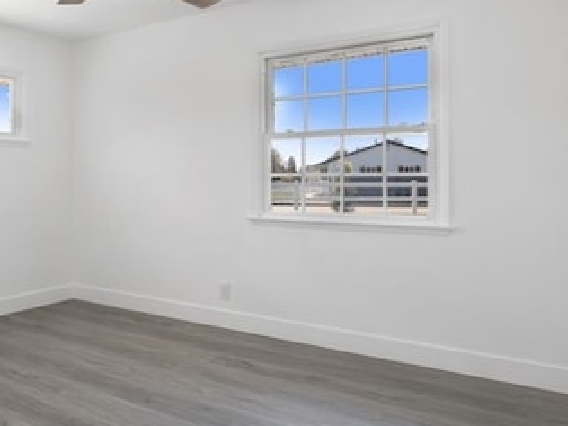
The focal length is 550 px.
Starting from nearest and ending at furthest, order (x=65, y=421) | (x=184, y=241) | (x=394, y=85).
(x=65, y=421) < (x=394, y=85) < (x=184, y=241)

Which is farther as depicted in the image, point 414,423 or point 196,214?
point 196,214

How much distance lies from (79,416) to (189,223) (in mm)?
2213

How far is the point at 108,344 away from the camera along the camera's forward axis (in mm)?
4044

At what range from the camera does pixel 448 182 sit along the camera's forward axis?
12.7ft

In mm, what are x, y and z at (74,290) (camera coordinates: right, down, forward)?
(-2134, 796, 5408)

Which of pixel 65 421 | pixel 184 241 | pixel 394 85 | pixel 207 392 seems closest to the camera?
pixel 65 421

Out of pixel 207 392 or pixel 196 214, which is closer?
pixel 207 392

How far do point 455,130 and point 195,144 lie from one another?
206 cm

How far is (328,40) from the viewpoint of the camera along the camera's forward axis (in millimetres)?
4162

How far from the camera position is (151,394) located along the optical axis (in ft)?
10.5

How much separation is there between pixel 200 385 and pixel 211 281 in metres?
1.41

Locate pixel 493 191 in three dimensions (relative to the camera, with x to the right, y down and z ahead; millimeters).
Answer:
(1242, -148, 3759)

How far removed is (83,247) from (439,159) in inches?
135

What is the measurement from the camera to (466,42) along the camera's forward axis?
12.4 ft

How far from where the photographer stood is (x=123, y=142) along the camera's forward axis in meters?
5.10

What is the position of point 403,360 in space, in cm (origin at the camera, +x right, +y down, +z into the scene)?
(75, 97, 402)

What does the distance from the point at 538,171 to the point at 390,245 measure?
3.20 feet

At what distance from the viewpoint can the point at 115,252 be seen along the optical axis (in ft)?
17.0

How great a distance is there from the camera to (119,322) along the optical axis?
465 centimetres

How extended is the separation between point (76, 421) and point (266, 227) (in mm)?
2154

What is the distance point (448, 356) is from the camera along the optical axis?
391 centimetres

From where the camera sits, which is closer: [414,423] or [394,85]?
[414,423]
